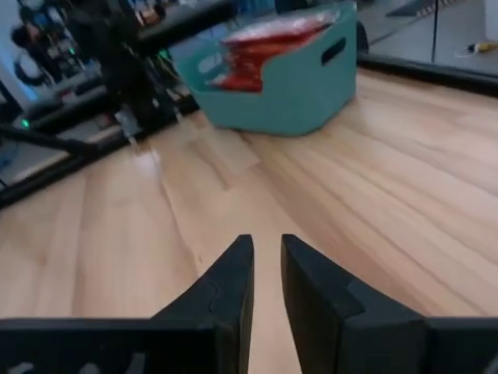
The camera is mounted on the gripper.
Operator: How much higher or lower than the tool line is the teal basket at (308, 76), as seen by the wrist camera? [inches] Answer in JSON. Positive means down.
Robot: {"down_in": -1.6}
Operator: Should the end effector go left or right so it's aligned with the teal basket? Answer in JSON.
Robot: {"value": "right"}
Operator: How much farther forward along the tool axis is the teal basket than the fingertips? [inches] Answer in JSON.
Robot: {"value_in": 13.1}
